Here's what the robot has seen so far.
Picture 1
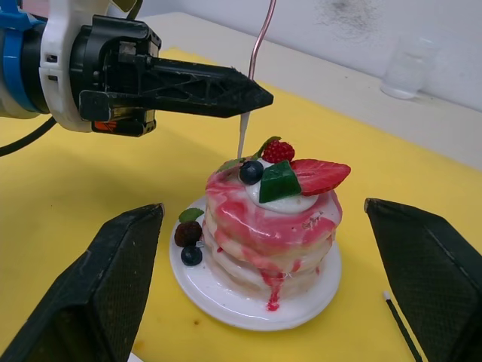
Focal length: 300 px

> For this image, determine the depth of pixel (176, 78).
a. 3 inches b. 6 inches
b
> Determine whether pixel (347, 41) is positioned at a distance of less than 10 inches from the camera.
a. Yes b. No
b
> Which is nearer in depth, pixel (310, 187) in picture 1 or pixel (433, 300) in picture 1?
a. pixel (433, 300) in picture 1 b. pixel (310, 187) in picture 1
a
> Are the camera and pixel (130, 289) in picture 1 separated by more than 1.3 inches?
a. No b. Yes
b
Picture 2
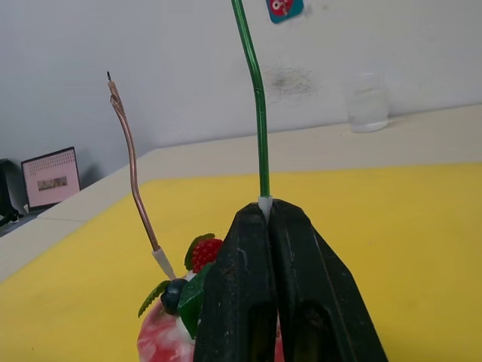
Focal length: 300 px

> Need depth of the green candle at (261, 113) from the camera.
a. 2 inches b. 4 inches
b
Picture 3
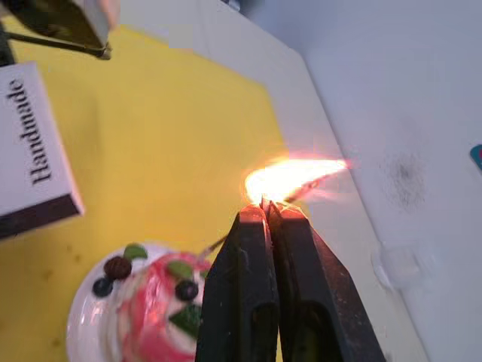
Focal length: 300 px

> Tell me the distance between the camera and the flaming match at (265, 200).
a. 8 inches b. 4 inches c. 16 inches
b
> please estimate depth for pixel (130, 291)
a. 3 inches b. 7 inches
b
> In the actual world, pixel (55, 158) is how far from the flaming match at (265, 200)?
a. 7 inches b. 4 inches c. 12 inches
b
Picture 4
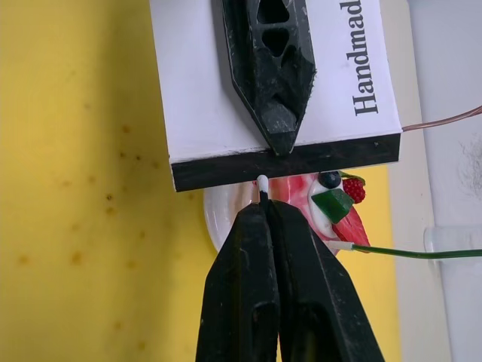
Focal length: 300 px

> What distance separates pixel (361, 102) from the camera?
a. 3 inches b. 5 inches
b
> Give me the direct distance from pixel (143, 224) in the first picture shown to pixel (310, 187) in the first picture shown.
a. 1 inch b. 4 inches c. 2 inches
b
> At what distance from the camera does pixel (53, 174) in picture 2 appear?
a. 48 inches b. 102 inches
a
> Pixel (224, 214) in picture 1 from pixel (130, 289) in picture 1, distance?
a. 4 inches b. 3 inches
a
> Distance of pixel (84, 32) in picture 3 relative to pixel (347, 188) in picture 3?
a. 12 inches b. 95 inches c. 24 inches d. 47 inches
c
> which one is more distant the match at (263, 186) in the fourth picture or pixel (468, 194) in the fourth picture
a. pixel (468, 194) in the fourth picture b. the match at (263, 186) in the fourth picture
a
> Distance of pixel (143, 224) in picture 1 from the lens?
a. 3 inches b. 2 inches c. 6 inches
a
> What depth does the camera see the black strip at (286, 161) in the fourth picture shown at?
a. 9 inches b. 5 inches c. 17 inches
b
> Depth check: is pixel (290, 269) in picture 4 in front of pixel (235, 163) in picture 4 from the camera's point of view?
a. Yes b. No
a
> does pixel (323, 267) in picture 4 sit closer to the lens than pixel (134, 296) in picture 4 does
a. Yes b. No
a
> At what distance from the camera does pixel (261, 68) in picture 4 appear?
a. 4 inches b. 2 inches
a
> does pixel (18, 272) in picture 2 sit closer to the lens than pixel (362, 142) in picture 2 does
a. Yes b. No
a
